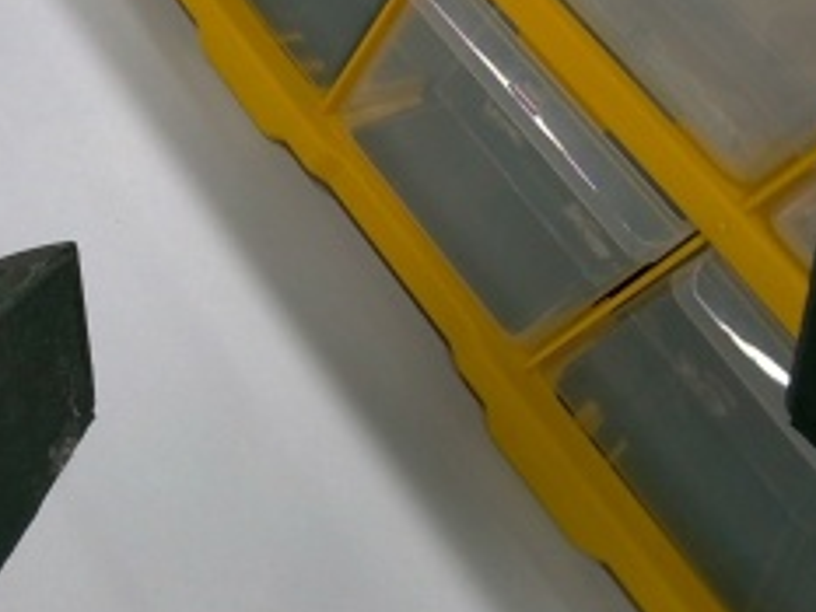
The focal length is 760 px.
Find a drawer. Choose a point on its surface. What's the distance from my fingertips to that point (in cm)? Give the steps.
Where the fingertips would meet: at (429, 267), depth ≈ 11.2 cm
Drawer: at (544, 215), depth ≈ 24.5 cm
Forward = object depth - fingertip depth = 24.5 - 11.2 = 13.3 cm
Right of the fingertips ≈ 4.7 cm
Down from the fingertips ≈ -0.9 cm
Straight-line distance = sqrt(forward^2 + right^2 + down^2) = sqrt(13.3^2 + 4.7^2 + (-0.9)^2) = 14.1 cm
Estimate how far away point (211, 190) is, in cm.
27.5
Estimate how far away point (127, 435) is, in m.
0.210
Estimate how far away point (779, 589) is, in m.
0.228
